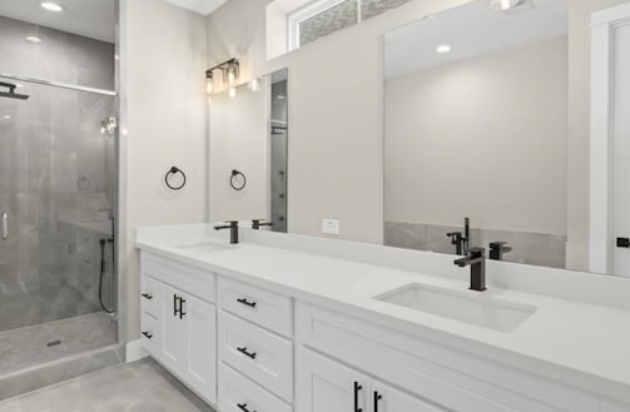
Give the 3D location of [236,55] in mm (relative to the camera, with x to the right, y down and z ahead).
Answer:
(-603, -1144, 2970)

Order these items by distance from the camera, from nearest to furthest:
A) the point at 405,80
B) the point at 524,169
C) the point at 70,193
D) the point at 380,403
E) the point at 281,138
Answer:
the point at 380,403 < the point at 524,169 < the point at 405,80 < the point at 281,138 < the point at 70,193

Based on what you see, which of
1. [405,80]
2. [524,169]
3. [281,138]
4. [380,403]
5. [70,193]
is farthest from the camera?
[70,193]

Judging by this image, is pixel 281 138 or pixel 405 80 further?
pixel 281 138

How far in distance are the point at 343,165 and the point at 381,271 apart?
64 cm

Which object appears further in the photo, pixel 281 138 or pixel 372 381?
pixel 281 138

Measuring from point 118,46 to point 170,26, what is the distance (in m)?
0.46

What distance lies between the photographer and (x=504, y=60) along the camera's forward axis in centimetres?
164

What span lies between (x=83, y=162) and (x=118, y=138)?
1.69 ft

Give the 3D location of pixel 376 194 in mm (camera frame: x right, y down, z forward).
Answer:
(316, -61, 2087)

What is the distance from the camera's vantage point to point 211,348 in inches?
81.6

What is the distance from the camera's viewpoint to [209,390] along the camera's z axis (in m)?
2.09

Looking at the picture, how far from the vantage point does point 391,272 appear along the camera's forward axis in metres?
1.88

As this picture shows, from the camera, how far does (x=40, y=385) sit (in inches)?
96.5

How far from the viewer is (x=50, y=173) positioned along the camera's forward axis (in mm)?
3023

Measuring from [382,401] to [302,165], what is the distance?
1.49 metres

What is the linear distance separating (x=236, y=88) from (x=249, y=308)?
5.97 feet

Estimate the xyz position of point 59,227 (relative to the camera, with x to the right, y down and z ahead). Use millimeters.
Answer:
(-2045, 168, 3114)

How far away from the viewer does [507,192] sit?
5.37 ft

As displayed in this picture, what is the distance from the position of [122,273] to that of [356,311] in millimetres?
2122

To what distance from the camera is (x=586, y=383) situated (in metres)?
0.92

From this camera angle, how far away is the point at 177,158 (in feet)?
10.1

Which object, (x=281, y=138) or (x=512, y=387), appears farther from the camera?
(x=281, y=138)
